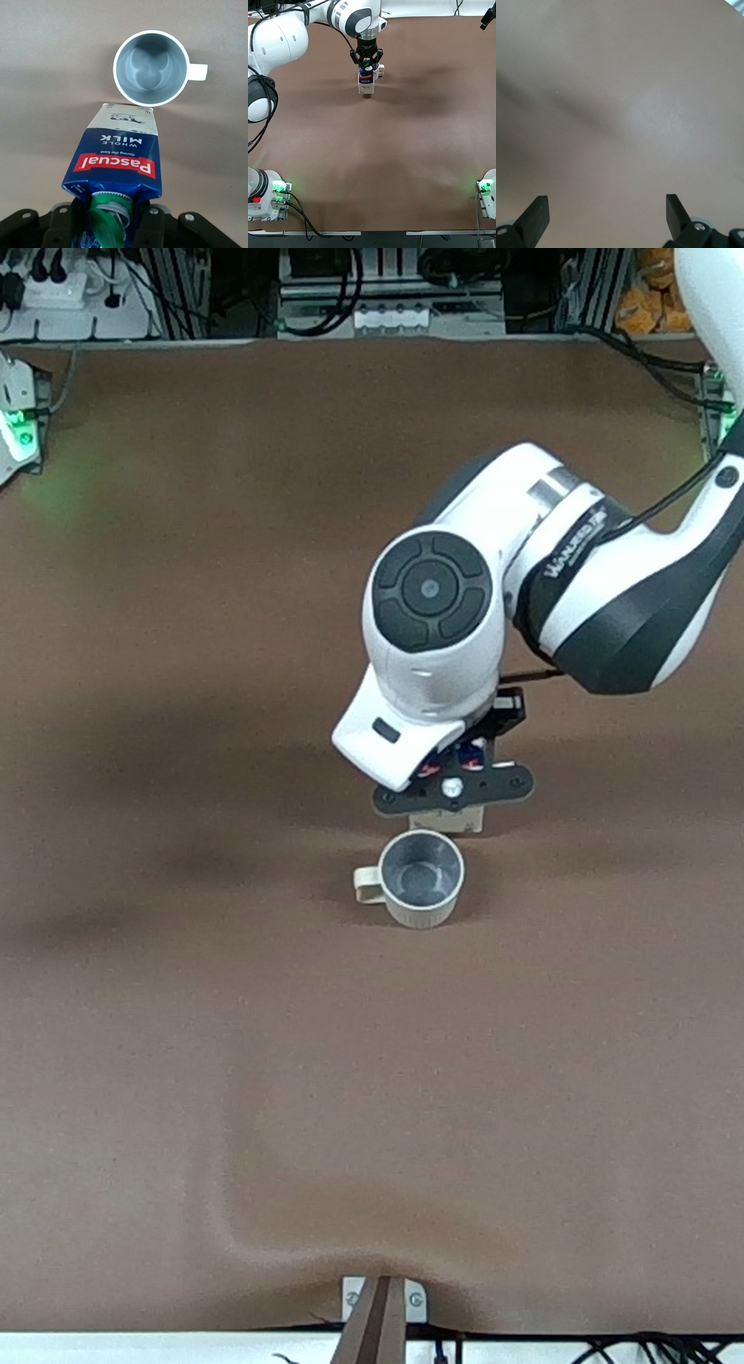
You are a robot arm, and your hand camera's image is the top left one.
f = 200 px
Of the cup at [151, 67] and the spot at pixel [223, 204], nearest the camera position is the cup at [151, 67].
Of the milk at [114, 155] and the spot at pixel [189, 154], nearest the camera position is the milk at [114, 155].
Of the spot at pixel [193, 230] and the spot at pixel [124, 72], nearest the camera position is the spot at pixel [193, 230].
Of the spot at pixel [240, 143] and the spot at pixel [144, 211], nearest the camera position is the spot at pixel [144, 211].
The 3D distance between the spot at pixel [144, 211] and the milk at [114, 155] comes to 42 millimetres.
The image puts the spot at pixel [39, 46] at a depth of 318 millimetres.
